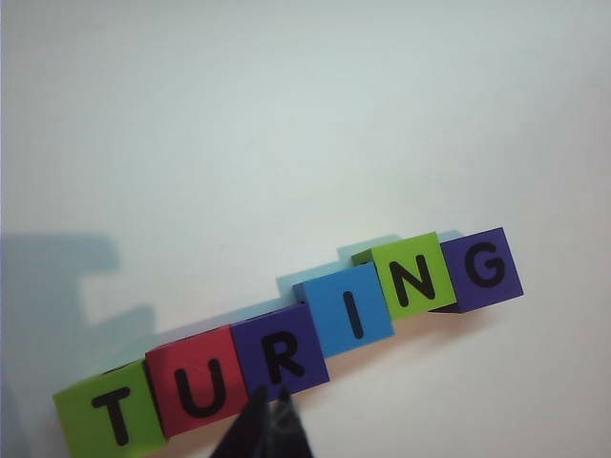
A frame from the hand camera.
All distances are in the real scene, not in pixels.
Query: Can you measure point (94, 309) to point (120, 84)?
Result: Roughly 16.8 cm in a straight line.
Query: What's the length of the vector from point (42, 253) to point (553, 354)?
Result: The distance is about 39.6 cm.
Query: Guess how far point (120, 84) is from the lens.
Result: Estimated at 33.1 cm.
Query: Which one's nearer, point (42, 253) or point (553, 354)?
Result: Point (42, 253), I think.
Query: Which of the two, point (94, 309) or point (525, 344), is further from the camera?
Result: Point (525, 344), I'd say.
Query: distance camera point (306, 175)
Result: The depth is 34.4 cm.
Query: What's the distance to point (108, 15) from the camera position?
Result: Approximately 33.8 cm.
Query: Distance from point (306, 175) to point (525, 344)?
Result: I get 22.4 cm.
